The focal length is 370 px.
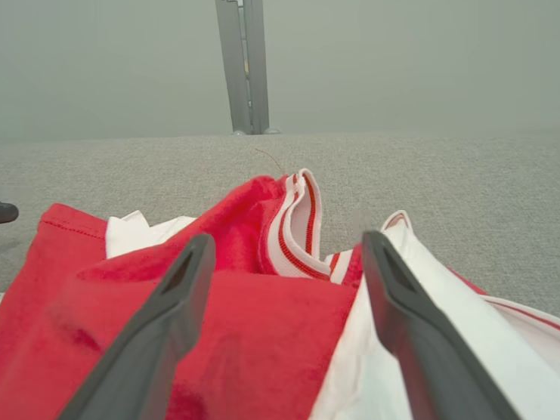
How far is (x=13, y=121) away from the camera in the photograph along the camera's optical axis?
722 millimetres

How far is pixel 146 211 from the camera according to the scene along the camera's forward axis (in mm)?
285

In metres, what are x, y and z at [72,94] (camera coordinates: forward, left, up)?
(0.695, 0.391, 0.217)

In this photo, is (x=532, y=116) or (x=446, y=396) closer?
(x=446, y=396)

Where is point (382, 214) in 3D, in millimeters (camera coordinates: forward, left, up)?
(274, -75, -4)

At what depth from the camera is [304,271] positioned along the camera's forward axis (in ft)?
0.548

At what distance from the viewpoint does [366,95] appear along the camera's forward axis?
27.61 inches

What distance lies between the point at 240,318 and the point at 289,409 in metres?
0.035

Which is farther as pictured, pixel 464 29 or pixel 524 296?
pixel 464 29

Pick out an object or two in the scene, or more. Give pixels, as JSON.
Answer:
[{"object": "garment", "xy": [258, 338]}]

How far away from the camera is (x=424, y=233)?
25.6cm

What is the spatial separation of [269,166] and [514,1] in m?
0.566

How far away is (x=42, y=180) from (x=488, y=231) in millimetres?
374

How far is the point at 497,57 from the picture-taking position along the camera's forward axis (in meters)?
0.662

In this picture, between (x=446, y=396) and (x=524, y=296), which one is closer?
(x=446, y=396)

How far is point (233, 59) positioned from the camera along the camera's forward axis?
665 millimetres

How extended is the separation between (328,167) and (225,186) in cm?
9.5

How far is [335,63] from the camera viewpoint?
26.34 inches
